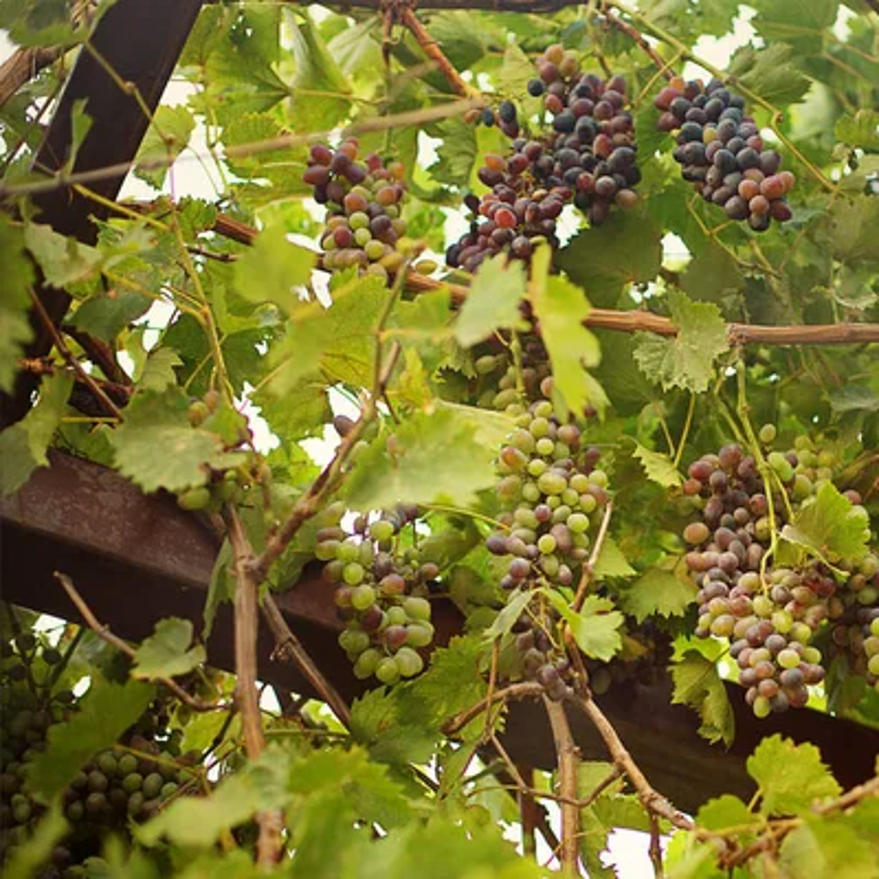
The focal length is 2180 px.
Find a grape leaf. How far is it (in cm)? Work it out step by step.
Pixel: (423, 464)
Opposite edges: (343, 486), (488, 449)
Apparent span = √((488 − 343)² + (486 − 449)²) = 150 px
Real span ≈ 8.4 cm
Depth = focal length × real span / apparent span = 2180 × 8.4 / 150 = 122.1 cm
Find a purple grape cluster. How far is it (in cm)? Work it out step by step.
Pixel: (554, 165)
Opposite edges: (473, 269), (622, 78)
Apparent span = √((622 − 473)² + (269 − 78)²) = 242 px
Real span ≈ 17.8 cm
Depth = focal length × real span / apparent span = 2180 × 17.8 / 242 = 160.3 cm
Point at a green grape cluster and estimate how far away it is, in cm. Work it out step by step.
Pixel: (543, 506)
Opposite edges: (535, 339), (552, 695)
Apparent span = √((552 − 535)² + (695 − 339)²) = 356 px
Real span ≈ 24.4 cm
Depth = focal length × real span / apparent span = 2180 × 24.4 / 356 = 149.4 cm
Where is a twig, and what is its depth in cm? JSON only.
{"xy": [840, 332], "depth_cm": 159.2}
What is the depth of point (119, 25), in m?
1.386
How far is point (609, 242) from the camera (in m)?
1.643
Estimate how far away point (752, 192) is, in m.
1.549
